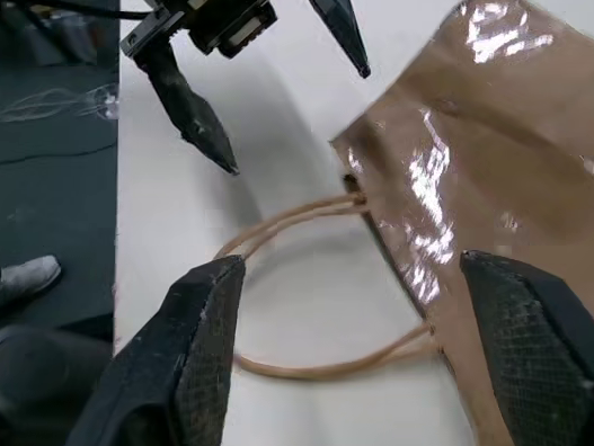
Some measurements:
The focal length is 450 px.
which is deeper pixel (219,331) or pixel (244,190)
pixel (244,190)

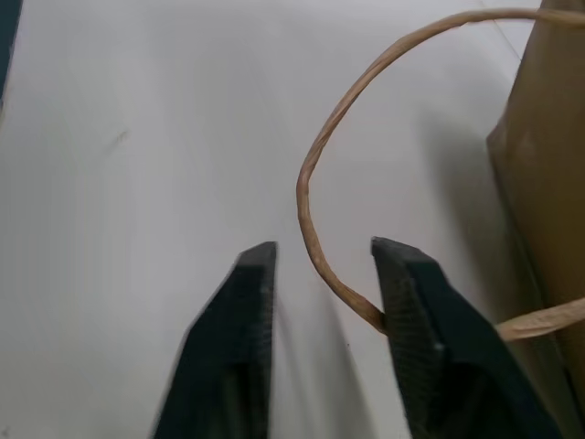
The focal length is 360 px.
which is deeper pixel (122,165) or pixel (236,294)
pixel (122,165)

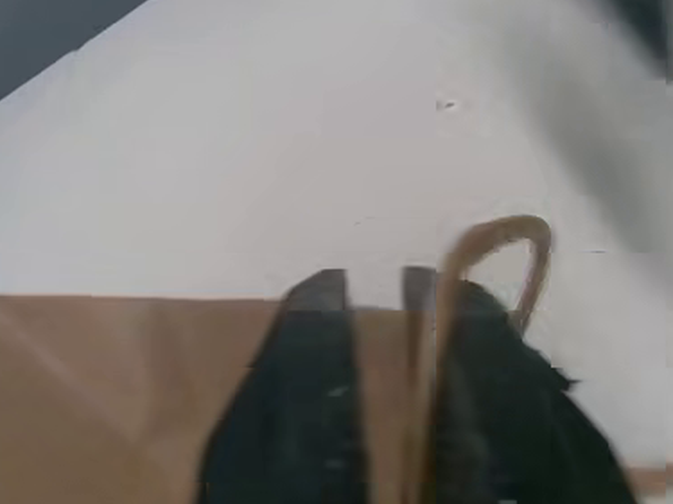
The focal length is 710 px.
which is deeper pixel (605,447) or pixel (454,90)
pixel (454,90)

